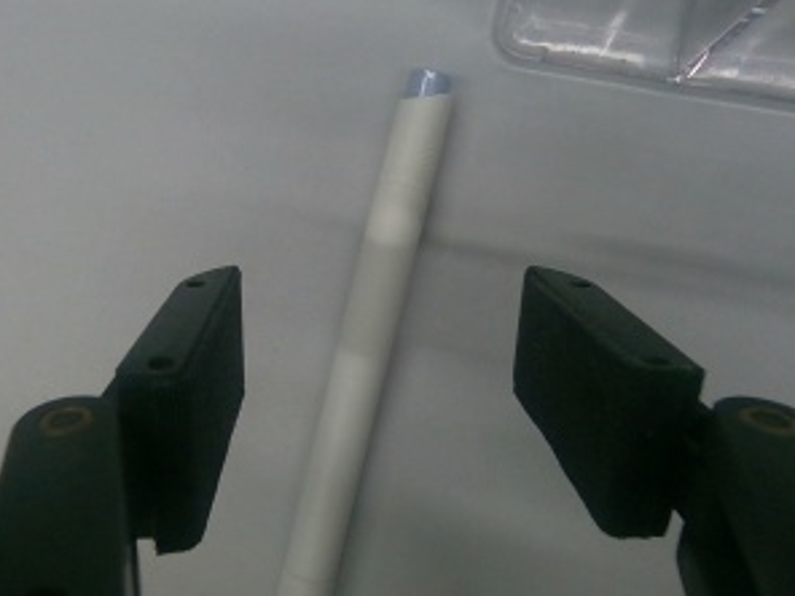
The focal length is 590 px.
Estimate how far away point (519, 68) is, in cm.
14.0
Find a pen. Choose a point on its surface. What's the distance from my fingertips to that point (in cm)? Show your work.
Where the fingertips would meet: at (365, 307), depth ≈ 11.2 cm
Pen: at (382, 285), depth ≈ 13.8 cm
Ahead = object depth - fingertip depth = 13.8 - 11.2 = 2.6 cm
Right of the fingertips ≈ 0.6 cm
Down from the fingertips ≈ -0.4 cm
Total distance = √(ahead² + right² + down²) = √(2.6² + 0.6² + (-0.4)²) = 2.7 cm
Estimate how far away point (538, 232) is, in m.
0.136
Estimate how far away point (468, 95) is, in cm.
14.1
